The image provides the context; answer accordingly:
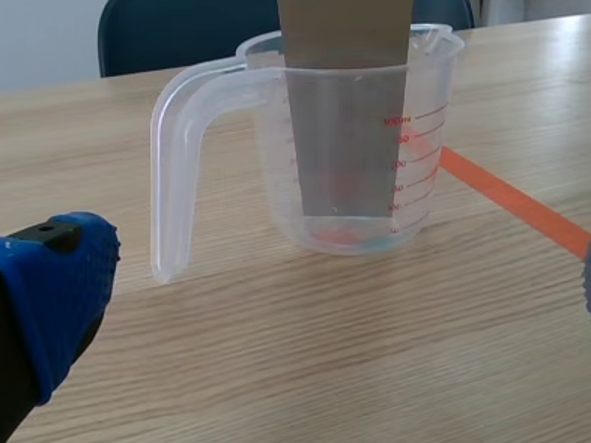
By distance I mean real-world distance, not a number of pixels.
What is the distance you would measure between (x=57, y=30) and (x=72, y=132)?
0.83m

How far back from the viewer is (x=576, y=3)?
2.33 m

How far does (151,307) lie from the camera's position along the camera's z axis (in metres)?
0.24

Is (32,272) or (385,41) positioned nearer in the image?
(32,272)

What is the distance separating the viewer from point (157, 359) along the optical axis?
21.1 centimetres

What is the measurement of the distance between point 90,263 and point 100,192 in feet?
0.82

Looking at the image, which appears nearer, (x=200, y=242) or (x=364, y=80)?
(x=364, y=80)

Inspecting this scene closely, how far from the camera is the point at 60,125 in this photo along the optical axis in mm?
460

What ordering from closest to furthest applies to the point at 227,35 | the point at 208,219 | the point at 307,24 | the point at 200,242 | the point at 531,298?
1. the point at 307,24
2. the point at 531,298
3. the point at 200,242
4. the point at 208,219
5. the point at 227,35

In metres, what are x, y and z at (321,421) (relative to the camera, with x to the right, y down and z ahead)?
(0.008, 0.062, 0.181)

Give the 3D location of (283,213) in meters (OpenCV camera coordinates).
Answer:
(-0.005, -0.003, 0.264)

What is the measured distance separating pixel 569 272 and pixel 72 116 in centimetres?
38.9

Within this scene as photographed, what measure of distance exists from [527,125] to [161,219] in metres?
0.28

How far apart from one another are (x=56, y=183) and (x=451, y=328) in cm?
25.3

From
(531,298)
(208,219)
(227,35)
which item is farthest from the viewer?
(227,35)

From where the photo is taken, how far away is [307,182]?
0.24 metres

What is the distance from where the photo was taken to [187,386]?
197 millimetres

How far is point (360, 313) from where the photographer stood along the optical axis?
22.9 centimetres

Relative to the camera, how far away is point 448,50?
25.3 cm

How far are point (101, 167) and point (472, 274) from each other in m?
0.24

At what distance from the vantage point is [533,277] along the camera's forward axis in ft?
0.81

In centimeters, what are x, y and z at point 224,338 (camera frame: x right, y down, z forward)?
(-2.6, 4.4, 22.0)

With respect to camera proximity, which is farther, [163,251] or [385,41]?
[163,251]
